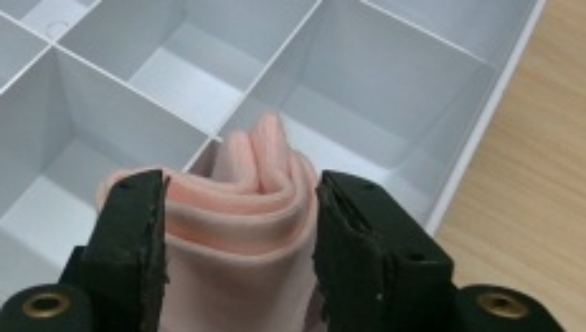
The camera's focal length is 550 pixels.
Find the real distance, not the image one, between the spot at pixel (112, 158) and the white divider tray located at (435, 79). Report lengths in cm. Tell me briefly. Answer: Approximately 12.3 cm.
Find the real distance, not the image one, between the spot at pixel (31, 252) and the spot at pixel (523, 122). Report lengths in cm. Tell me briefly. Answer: Approximately 21.9 cm.
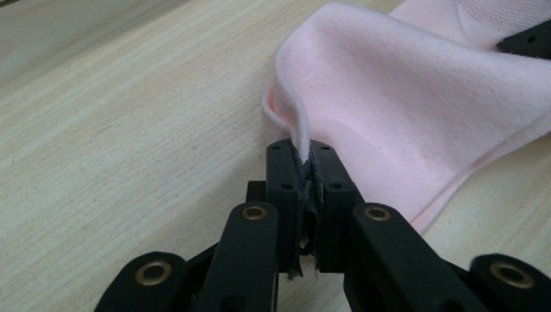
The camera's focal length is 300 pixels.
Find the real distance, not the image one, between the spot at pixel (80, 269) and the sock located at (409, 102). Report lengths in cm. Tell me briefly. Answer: Approximately 13.2 cm.
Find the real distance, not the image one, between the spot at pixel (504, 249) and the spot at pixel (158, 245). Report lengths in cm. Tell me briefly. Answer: Approximately 12.6 cm.
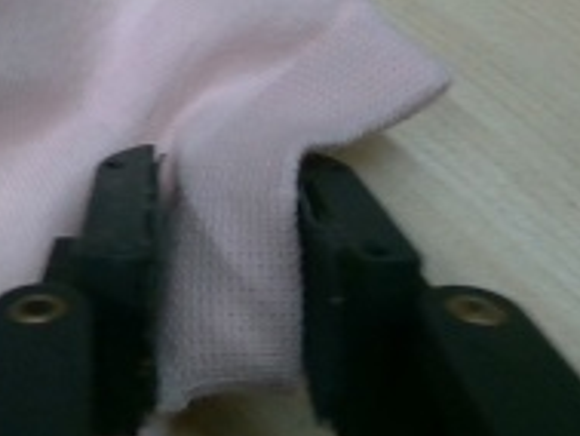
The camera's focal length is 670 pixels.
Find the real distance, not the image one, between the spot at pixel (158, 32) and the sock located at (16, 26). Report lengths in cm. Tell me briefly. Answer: Approximately 2.1 cm.
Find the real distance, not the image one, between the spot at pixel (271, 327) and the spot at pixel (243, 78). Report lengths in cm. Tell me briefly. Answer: Approximately 3.6 cm.
